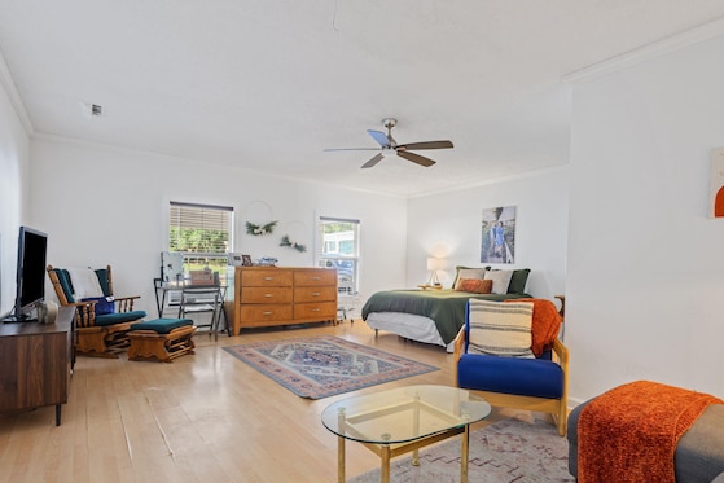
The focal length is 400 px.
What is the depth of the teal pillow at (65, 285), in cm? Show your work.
Edges: (58, 268), (74, 302)
Real span ≈ 38.8 cm
Span in the image = √((74 − 58)² + (302 − 268)²) = 38 px
Distance = focal length × real span / span in the image = 400 × 38.8 / 38 = 408.4 cm
